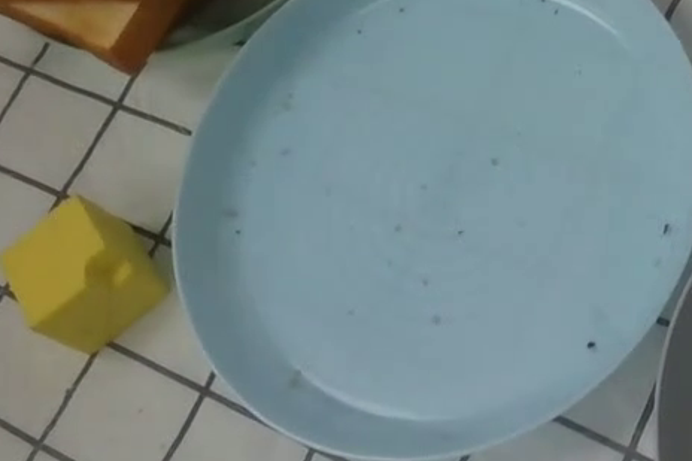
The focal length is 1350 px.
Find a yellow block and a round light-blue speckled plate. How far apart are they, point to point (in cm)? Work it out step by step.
Yellow block: at (84, 279), depth ≈ 45.5 cm
Round light-blue speckled plate: at (442, 190), depth ≈ 46.1 cm
Offset in the image plane ≈ 12.4 cm
Depth offset = 46.1 - 45.5 = 0.6 cm
Distance = √(offset in the image plane² + depth offset²) = √(12.4² + 0.6²) = 12.4 cm
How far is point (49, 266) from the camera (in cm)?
46.1
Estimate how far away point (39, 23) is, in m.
0.49
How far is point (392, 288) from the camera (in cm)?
45.2
